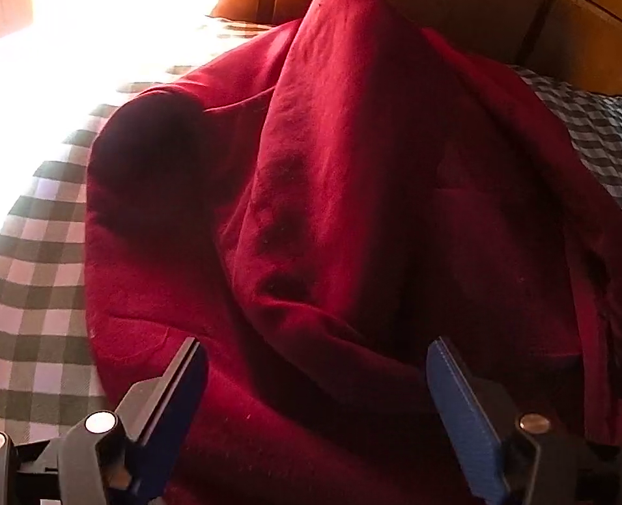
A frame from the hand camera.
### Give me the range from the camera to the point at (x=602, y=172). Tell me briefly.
Relative to the camera, the point at (x=602, y=172) sits at a depth of 33.6 centimeters.

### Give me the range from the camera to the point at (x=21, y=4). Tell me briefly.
Relative to the camera, the point at (x=21, y=4) sits at a depth of 33.5 centimeters.

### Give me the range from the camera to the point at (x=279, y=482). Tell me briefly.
Relative to the camera, the point at (x=279, y=482) sits at a depth of 11.5 centimeters.

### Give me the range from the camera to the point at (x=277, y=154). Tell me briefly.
Relative to the camera, the point at (x=277, y=154) sits at a depth of 18.1 centimeters.

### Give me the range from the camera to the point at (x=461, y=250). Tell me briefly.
Relative to the camera, the point at (x=461, y=250) sits at a depth of 17.5 centimeters.

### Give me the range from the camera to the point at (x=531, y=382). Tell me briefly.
Relative to the camera, the point at (x=531, y=382) sits at a depth of 15.0 centimeters.

